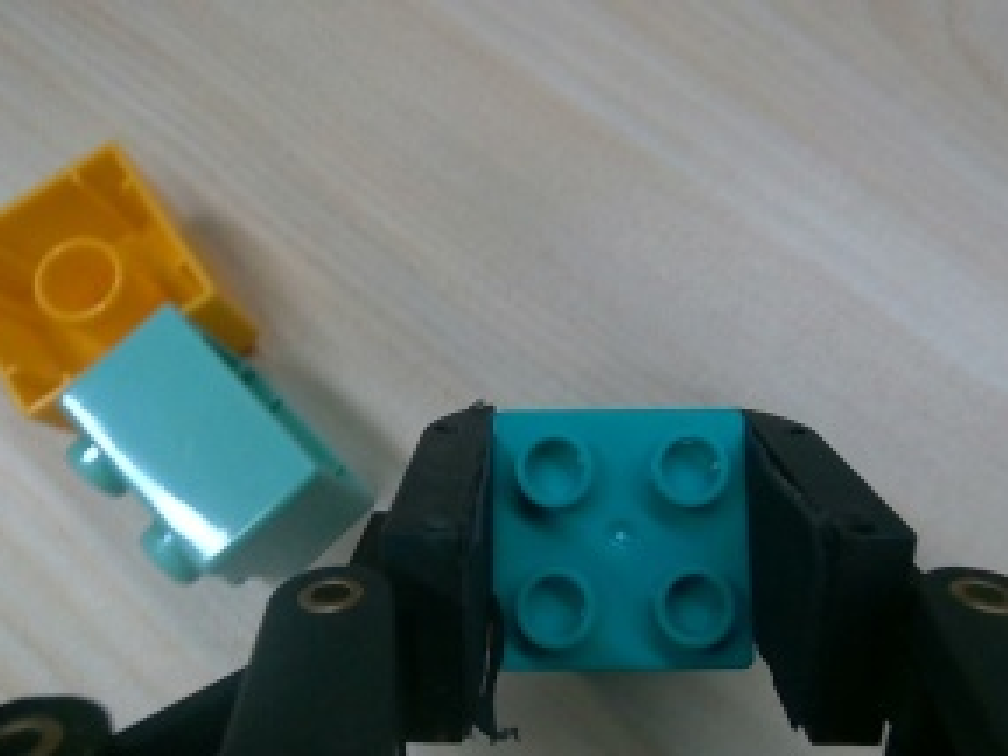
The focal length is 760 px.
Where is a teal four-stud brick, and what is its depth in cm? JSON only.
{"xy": [621, 537], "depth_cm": 9.1}
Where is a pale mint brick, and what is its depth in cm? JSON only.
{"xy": [201, 449], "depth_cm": 9.7}
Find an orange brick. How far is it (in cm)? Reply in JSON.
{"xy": [71, 278], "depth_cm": 11.6}
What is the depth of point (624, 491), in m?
0.092
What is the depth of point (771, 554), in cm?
8.4
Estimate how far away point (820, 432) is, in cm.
12.9
